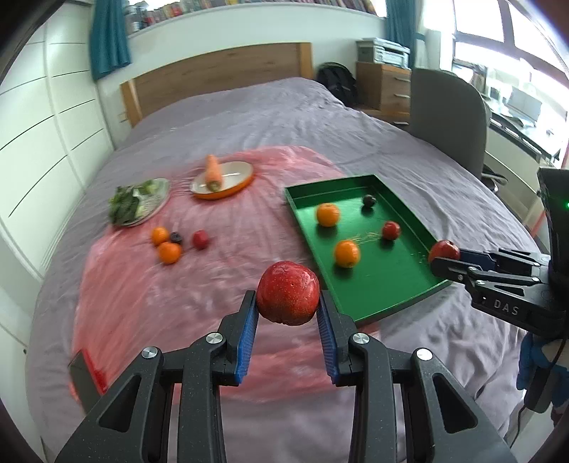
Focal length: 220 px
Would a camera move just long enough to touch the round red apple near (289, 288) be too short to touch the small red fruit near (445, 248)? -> yes
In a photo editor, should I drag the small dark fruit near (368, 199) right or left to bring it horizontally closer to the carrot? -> left
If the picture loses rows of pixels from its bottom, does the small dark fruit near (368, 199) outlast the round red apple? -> yes
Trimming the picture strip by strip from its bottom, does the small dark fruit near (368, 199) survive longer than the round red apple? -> yes
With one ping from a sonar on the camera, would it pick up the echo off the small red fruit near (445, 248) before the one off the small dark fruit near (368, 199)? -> yes
